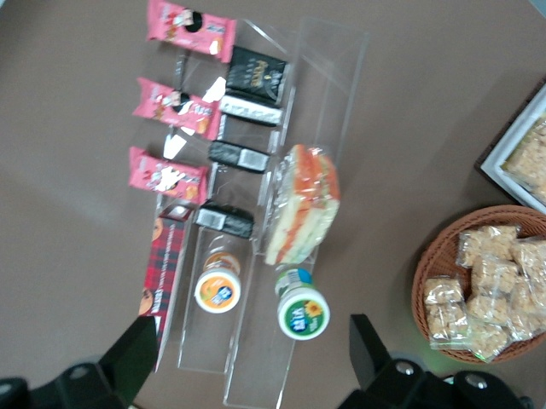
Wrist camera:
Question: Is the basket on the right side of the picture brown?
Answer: Yes, the basket is brown.

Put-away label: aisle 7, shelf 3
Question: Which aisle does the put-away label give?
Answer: The label gives aisle 7.

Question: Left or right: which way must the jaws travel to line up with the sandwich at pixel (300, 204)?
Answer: Right, that's it.

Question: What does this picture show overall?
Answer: A clear plastic organizer holding packaged snacks, a wrapped sandwich and two small containers sits on a grey surface, with a basket of wrapped food to the right and black gripper jaws at the bottom.

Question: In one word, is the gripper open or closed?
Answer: Open

